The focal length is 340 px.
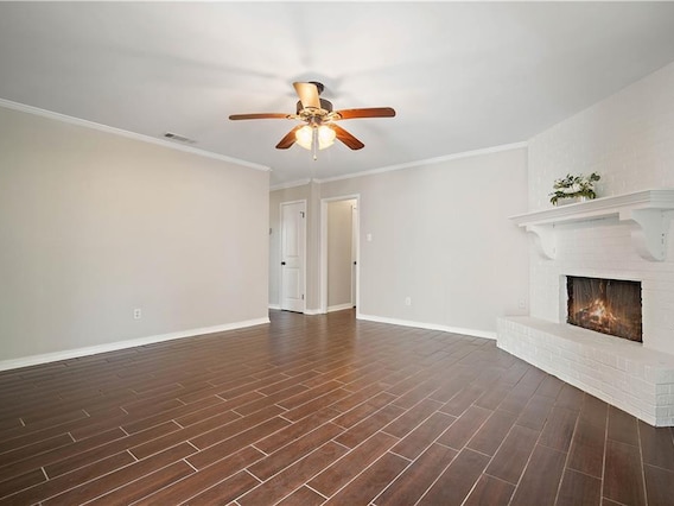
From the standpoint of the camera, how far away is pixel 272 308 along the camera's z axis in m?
7.17

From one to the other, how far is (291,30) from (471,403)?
2.88 m

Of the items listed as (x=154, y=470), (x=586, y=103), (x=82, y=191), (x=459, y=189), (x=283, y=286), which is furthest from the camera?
(x=283, y=286)

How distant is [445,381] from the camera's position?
9.48 ft

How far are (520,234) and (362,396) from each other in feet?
9.85

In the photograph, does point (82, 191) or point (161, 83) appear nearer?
point (161, 83)

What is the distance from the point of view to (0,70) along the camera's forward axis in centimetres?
275

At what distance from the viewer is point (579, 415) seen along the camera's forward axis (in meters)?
2.28

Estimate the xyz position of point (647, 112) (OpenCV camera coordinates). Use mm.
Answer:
(2511, -1137, 2643)

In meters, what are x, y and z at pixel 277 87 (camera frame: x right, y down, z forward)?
(-0.51, -1.43, 2.91)

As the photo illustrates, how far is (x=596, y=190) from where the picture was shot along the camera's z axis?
3.15m

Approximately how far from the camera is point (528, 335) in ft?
11.3

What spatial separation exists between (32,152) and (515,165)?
17.8 ft

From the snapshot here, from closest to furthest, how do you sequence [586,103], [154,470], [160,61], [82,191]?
[154,470] < [160,61] < [586,103] < [82,191]

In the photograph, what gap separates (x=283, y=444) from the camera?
195 cm

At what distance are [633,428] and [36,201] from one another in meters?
5.39

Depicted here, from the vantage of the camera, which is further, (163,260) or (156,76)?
(163,260)

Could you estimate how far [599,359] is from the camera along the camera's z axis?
2559 mm

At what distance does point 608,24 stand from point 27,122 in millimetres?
4991

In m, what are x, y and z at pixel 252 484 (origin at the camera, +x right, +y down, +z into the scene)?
(-0.40, 1.10, 1.62)

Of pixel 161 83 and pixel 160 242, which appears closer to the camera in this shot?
pixel 161 83

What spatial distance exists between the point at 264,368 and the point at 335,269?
3.72 m

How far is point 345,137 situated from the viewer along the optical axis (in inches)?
123
